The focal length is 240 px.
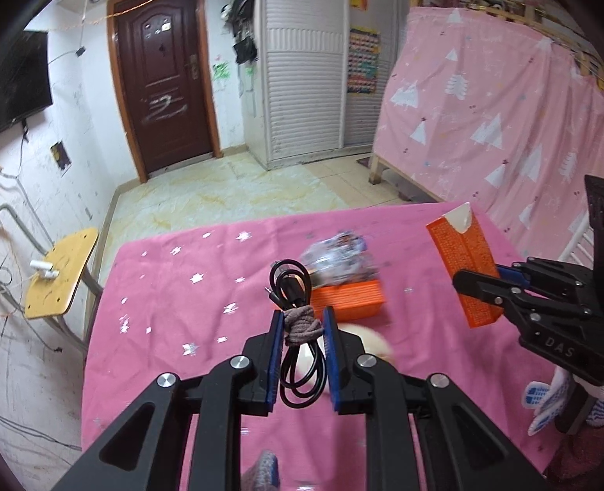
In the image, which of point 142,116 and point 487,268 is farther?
point 142,116

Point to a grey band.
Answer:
(301, 323)

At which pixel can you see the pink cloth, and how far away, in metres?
[164, 304], 0.209 metres

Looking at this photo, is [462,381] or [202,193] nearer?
[462,381]

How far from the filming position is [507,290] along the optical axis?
112 mm

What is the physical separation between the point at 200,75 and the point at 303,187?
59.20 inches

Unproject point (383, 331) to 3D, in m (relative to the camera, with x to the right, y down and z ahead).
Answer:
(0.073, 0.076, 0.194)

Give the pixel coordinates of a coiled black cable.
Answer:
(297, 300)

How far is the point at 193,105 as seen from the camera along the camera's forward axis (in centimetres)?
185.2

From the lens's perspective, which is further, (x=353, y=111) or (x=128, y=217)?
(x=353, y=111)

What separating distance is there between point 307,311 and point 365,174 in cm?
204.6

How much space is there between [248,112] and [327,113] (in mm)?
706

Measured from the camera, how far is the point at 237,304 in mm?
215

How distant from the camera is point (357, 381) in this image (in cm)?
6.9

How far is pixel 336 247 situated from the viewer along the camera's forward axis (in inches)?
9.04

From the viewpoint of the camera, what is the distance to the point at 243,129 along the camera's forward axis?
219.2cm

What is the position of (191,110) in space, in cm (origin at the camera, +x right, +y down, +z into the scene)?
(-106.0, -131.3, 186.7)

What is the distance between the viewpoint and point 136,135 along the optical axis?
171.4 cm

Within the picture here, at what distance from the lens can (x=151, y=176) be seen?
6.730 feet

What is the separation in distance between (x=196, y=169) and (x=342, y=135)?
56.32 inches
